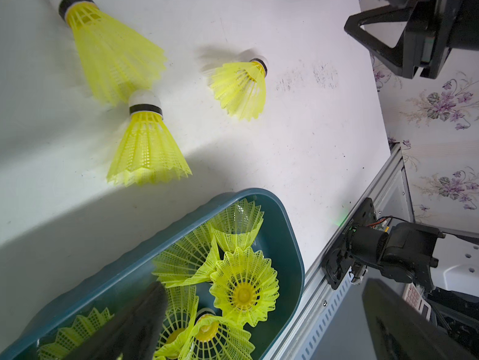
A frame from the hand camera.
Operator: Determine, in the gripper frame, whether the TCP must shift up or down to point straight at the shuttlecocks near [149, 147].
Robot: up
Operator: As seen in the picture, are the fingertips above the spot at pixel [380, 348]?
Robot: yes
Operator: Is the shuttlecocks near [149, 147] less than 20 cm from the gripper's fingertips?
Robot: yes
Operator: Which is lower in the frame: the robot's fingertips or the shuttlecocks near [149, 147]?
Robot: the robot's fingertips
